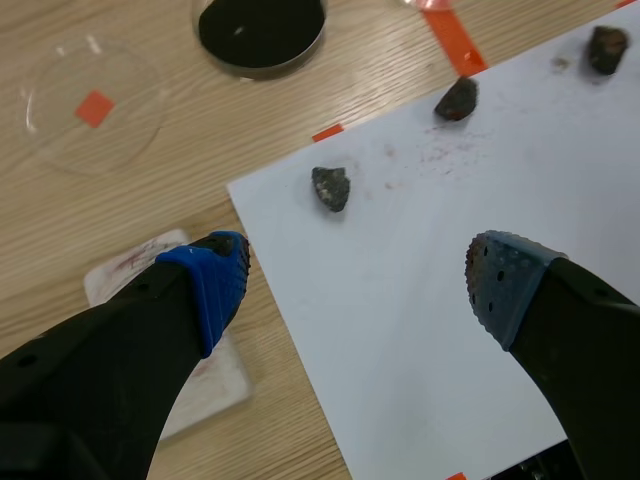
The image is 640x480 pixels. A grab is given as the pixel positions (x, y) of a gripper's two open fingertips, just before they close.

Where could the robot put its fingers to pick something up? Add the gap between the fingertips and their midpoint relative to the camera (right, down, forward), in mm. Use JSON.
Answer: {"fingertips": [[295, 195], [367, 191]], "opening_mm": 43, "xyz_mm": [5, -32, 236]}

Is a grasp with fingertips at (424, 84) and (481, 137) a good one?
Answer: Yes

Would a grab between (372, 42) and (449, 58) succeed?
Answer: No

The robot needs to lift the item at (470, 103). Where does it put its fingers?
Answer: [[433, 86], [483, 127]]

